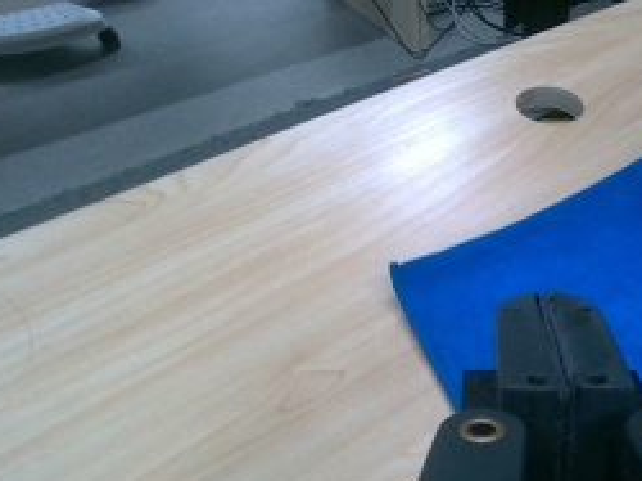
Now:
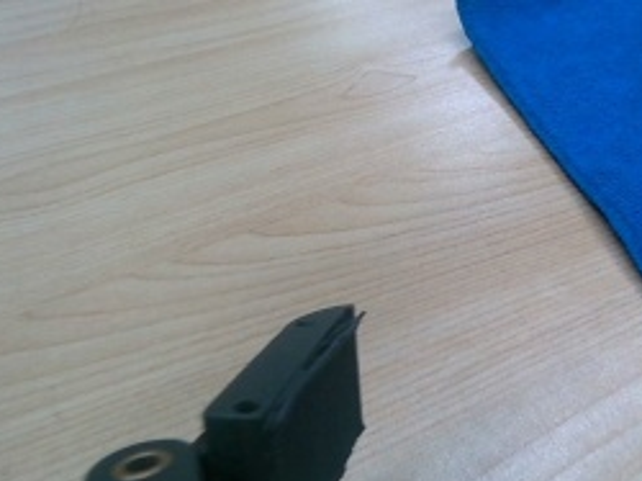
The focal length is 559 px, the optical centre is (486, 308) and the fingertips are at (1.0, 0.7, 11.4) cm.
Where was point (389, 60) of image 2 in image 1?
[318, 355]
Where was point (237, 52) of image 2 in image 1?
[180, 372]
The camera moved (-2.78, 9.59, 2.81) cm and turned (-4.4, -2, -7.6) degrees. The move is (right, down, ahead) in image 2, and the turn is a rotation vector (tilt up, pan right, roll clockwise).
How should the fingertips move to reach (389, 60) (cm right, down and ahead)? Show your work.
In image 1: (318, 355)
Lens distortion: small
Without the rotation = (318, 355) rotated by (4.4, 2, 7.6) degrees = (337, 291)
Disparity in y = 291 - 60 = 231 px
Pixels from centre = 291 - 308 = -17 px
Depth = (focal length × move down - pixels from centre × move ahead) / disparity = (559 × 9.59 - (-17) × 2.81) / 231 = (5360.81 - (-47.77)) / 231 = 5408.58 / 231 = 23.4 cm
Right of the camera = (x - centre x) × depth / focal length = (389 - 486) × 23.4 / 559 = -4.1 cm
Down from the camera = (y - centre y) × depth / focal length = (60 - 308) × 23.4 / 559 = -10.4 cm
Offset = (right, down, depth) - fingertips = (-4.1, -10.4, 23.4) - (1.0, 0.7, 11.4) = (-5.1, -11.1, 12.0) cm
Between the fingers? no
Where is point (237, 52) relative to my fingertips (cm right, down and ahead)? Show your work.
In image 1: (180, 372)
Lens distortion: small
Without the rotation = (180, 372) rotated by (4.4, 2, 7.6) degrees = (203, 289)
Disparity in y = 289 - 52 = 237 px
Pixels from centre = 289 - 308 = -19 px
Depth = (focal length × move down - pixels from centre × move ahead) / disparity = (559 × 9.59 - (-19) × 2.81) / 237 = (5360.81 - (-53.39)) / 237 = 5414.2 / 237 = 22.8 cm
Right of the camera = (x - centre x) × depth / focal length = (237 - 486) × 22.8 / 559 = -10.2 cm
Down from the camera = (y - centre y) × depth / focal length = (52 - 308) × 22.8 / 559 = -10.4 cm
Offset = (right, down, depth) - fingertips = (-10.2, -10.4, 22.8) - (1.0, 0.7, 11.4) = (-11.2, -11.1, 11.4) cm
Between the fingers? no
